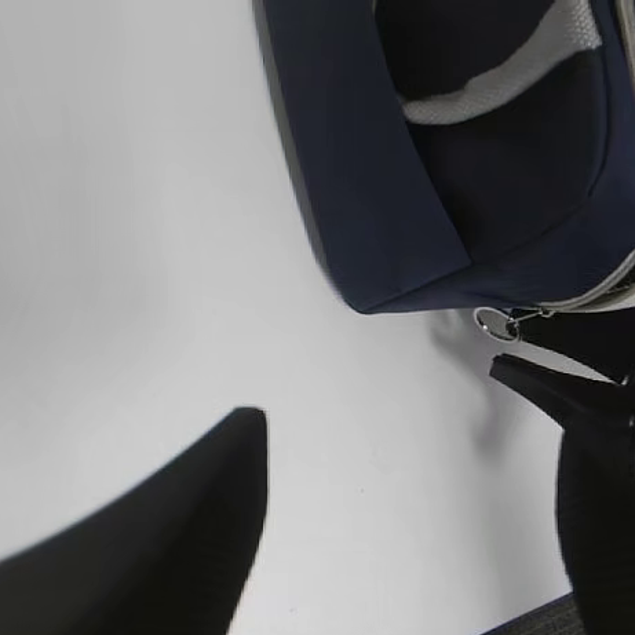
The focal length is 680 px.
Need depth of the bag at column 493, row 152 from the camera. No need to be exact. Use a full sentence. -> The distance from the camera to the bag at column 493, row 152 comes out to 25 cm.
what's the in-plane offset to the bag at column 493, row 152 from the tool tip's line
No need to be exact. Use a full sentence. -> The lateral and vertical move bringing the gripper in line with the bag at column 493, row 152 is 3 cm to the right and 4 cm up.
